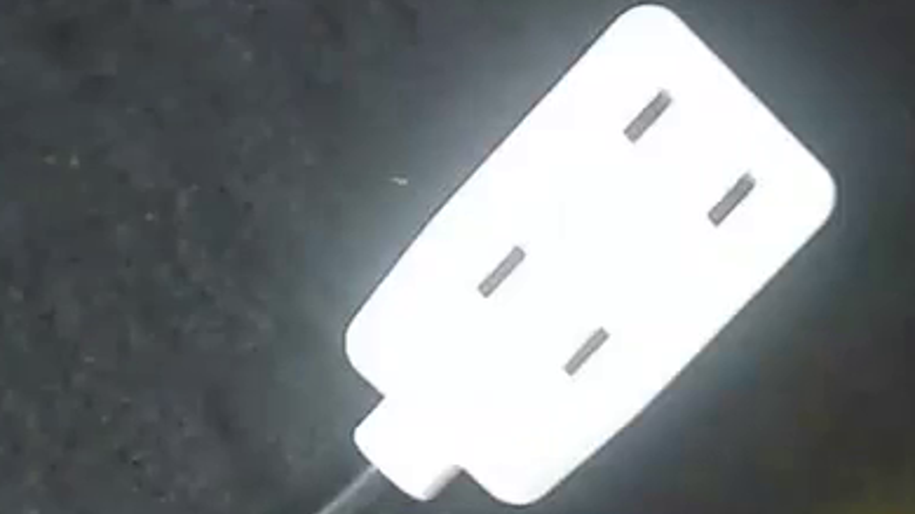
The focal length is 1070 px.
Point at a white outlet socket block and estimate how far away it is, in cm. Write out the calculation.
Pixel: (587, 252)
Endpoints: (381, 473), (747, 92)
Span in the image = √((747 - 381)² + (473 - 92)²) = 528 px
True span ≈ 5.9 cm
Distance from the camera = focal length × true span / span in the image = 1070 × 5.9 / 528 = 12.0 cm
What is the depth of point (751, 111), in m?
0.116
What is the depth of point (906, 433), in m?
0.136
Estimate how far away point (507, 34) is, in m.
0.133
